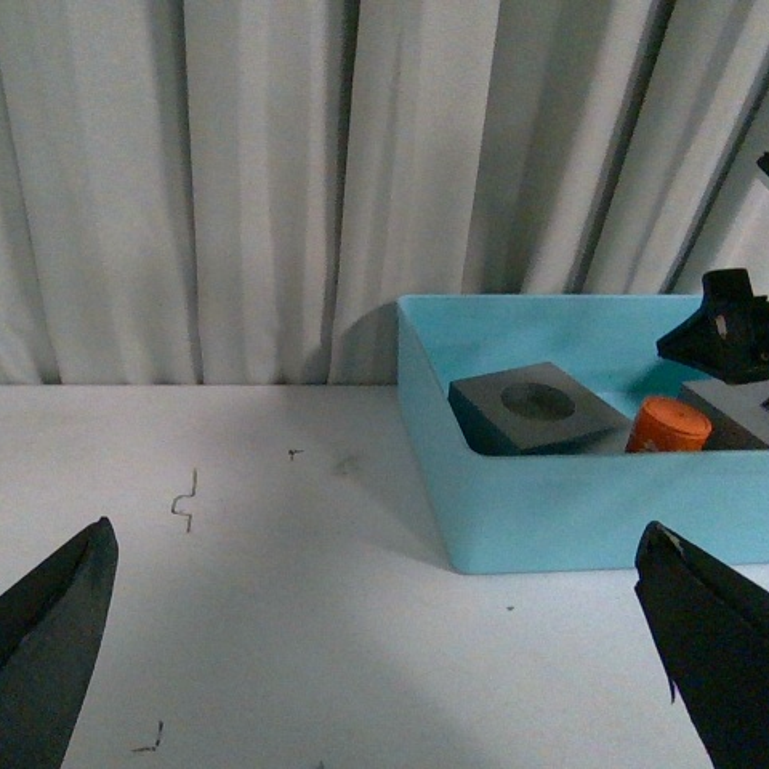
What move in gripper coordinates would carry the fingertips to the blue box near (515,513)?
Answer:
In the end effector's own frame, reaching the blue box near (515,513) takes a move of 117 millimetres to the right, 183 millimetres down and 217 millimetres forward.
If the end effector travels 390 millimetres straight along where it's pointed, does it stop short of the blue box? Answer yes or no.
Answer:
No
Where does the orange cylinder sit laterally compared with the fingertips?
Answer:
220 millimetres to the right to line up with the orange cylinder.
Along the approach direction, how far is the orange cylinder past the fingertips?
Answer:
Around 259 millimetres to go.
